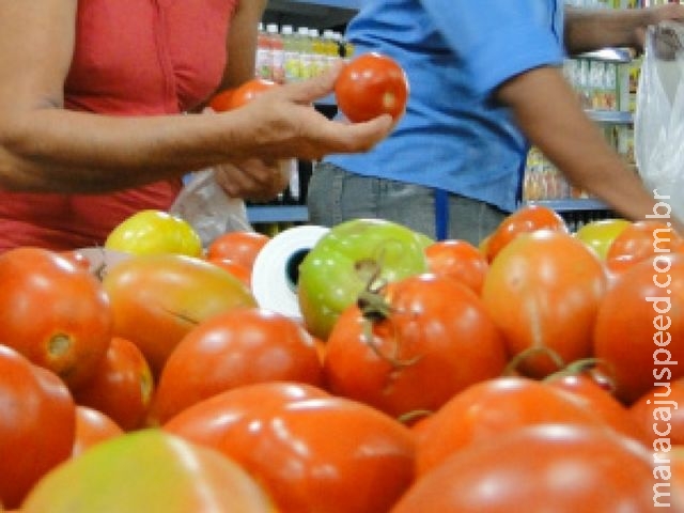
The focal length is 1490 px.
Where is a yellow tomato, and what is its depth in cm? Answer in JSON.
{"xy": [155, 235], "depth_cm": 107.2}
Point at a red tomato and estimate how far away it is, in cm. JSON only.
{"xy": [496, 416], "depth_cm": 57.4}
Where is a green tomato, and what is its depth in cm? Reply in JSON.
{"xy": [354, 267], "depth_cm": 84.0}
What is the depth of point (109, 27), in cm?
121.1
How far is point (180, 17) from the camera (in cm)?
129.6
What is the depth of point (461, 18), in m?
1.30
